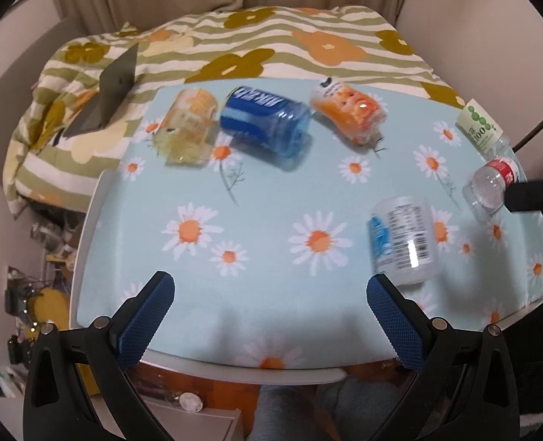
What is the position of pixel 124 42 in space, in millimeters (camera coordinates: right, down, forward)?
(-789, -930, 746)

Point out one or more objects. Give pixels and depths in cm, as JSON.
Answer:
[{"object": "striped flower blanket", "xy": [273, 44], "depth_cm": 61.4}, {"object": "daisy tablecloth", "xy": [266, 189], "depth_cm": 24.6}, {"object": "white cup", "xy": [404, 240], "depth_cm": 16.6}]

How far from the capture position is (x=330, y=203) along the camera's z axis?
0.238m

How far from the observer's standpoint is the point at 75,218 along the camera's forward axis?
2.505 ft

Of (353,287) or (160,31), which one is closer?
(353,287)

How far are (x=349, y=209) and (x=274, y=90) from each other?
8.48 inches

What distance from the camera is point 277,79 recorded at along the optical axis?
320mm

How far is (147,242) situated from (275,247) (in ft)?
0.460

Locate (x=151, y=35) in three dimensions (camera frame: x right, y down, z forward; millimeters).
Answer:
(-625, -940, 762)

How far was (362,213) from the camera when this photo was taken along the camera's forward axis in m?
0.233

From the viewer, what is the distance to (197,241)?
0.741ft

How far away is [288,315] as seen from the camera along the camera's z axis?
197 millimetres

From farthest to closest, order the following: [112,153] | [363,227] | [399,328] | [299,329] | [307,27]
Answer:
[307,27]
[112,153]
[363,227]
[299,329]
[399,328]

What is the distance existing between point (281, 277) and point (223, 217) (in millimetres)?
85

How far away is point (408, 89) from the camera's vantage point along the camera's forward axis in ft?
1.477

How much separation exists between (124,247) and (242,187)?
0.155m

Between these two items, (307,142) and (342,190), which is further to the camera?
(307,142)

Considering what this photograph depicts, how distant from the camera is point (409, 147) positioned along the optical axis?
10.50 inches
